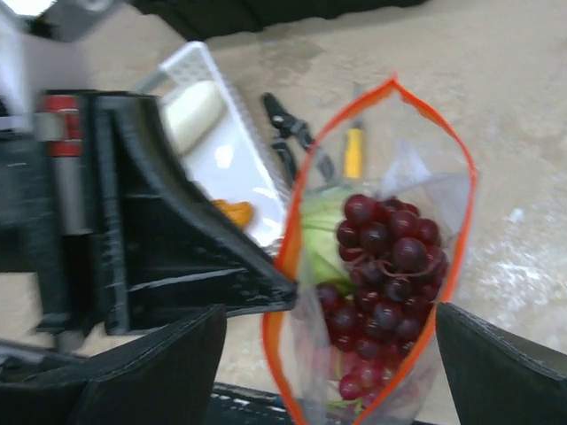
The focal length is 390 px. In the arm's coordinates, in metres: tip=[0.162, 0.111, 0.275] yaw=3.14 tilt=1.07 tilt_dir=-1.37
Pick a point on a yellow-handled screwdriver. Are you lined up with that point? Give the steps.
Yellow-handled screwdriver: pixel (353, 145)
Where the gripper would land if lowered vertically: (393, 322)
Offset right in the picture: about -0.060 m
Offset up in the picture: about 0.202 m
Picture right, in the arm's axes = (cos(yaw), sin(yaw)) = (cos(3.14), sin(3.14)) = (-1.000, 0.002)
Picture up, in the arm's axes = (-sin(yaw), cos(yaw)) = (-0.002, -1.000)
Move = offset right * picture right + offset up * picture up = -0.060 * (-1.000, 0.002) + 0.202 * (-0.002, -1.000) = (0.060, -0.202) m
New position = tip + move = (0.162, 0.111) + (0.060, -0.202) = (0.222, -0.091) m
Length of the move = sqrt(0.060^2 + (-0.202)^2) = 0.211 m
Lined up (within 0.02 m)? 0.211 >= 0.02, so no
